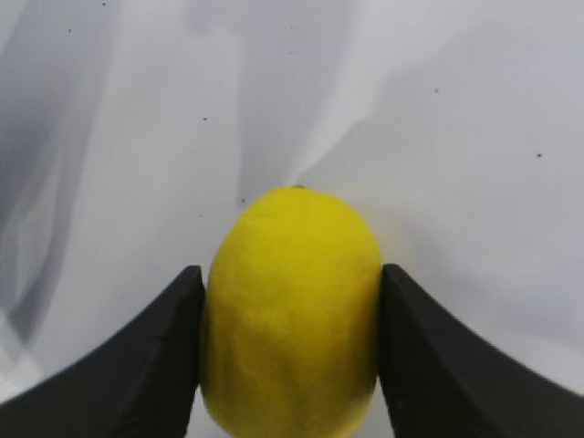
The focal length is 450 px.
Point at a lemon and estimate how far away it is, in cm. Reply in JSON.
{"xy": [289, 311], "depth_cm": 9.7}
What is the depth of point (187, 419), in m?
0.10
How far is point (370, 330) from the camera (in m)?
0.11
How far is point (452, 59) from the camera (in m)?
0.12
